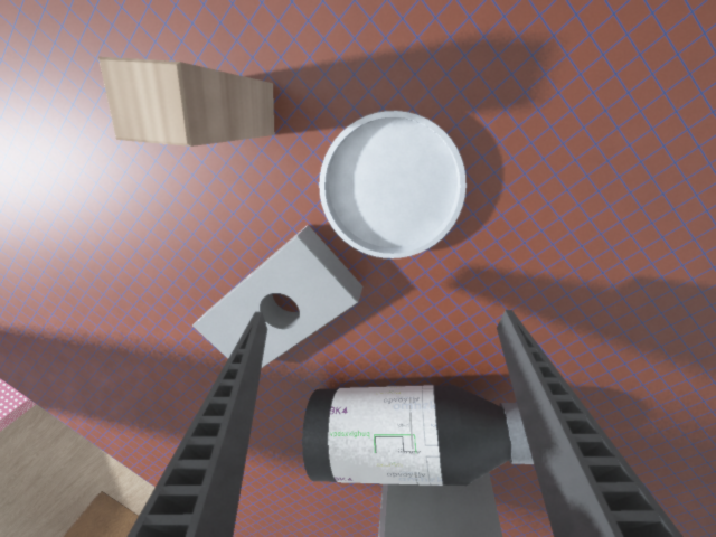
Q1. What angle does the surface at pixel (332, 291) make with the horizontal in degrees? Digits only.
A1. 0

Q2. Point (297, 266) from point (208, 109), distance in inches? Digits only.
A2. 3.2

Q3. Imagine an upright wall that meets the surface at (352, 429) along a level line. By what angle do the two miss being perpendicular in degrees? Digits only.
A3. 53

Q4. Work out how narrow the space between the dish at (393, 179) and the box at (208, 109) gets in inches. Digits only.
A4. 1.1

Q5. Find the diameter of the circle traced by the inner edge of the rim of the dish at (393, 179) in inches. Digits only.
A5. 2.5

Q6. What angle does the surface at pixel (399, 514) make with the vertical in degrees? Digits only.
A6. 0

